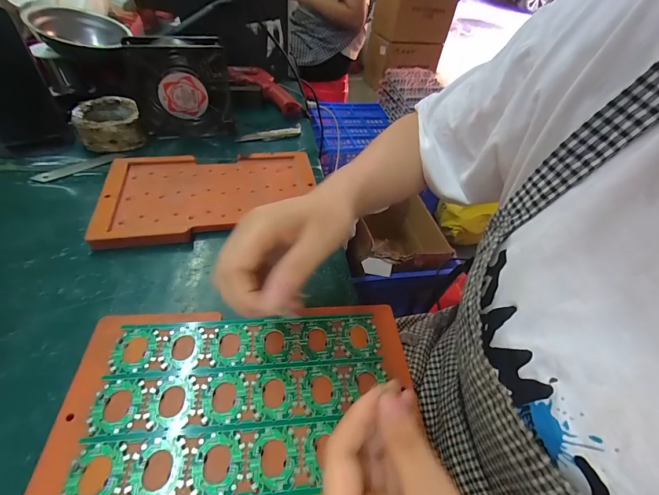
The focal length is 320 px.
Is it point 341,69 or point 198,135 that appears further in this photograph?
point 341,69

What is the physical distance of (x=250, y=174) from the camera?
1.351 feet

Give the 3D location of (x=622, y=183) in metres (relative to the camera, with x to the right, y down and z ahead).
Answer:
(0.152, -0.033, 0.168)

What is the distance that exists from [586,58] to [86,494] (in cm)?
38.1

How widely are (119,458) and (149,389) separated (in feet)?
0.134

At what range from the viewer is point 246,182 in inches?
15.80

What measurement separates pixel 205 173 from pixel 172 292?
16.8 cm

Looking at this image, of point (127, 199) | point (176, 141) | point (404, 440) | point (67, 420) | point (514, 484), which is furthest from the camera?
point (176, 141)

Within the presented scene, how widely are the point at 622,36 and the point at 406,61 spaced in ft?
8.770

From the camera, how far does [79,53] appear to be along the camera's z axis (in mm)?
445

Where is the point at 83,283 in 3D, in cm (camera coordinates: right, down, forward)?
(-22.3, 3.2, 29.5)

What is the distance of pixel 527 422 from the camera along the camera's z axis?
18.5 cm

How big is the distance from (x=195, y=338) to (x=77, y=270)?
5.85 inches

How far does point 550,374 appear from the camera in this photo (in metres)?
0.181

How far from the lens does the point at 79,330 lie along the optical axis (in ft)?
0.863

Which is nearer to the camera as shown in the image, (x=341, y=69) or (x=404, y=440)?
(x=404, y=440)

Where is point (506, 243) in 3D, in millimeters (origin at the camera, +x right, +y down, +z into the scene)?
(128, -3, 235)

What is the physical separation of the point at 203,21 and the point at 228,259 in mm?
513

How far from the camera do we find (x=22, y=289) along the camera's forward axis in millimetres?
285

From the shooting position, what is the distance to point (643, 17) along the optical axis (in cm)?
16.9

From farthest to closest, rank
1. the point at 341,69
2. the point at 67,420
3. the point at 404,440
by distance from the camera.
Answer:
the point at 341,69 > the point at 67,420 > the point at 404,440

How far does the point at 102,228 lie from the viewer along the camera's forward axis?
31.8 cm

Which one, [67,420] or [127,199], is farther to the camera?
[127,199]
